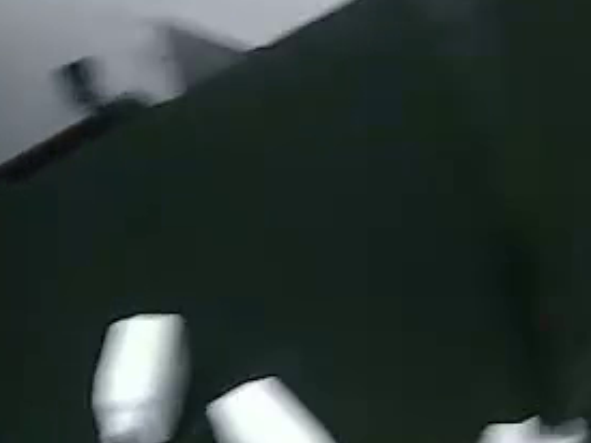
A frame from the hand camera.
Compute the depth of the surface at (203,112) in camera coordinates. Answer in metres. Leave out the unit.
0.566
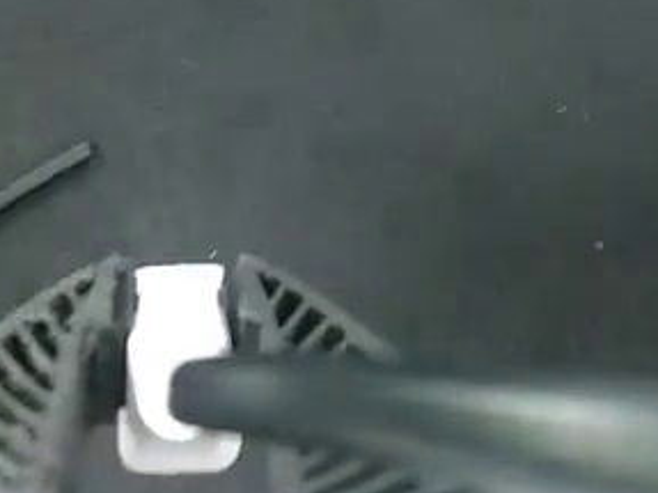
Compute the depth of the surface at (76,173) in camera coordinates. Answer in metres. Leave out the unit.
0.265
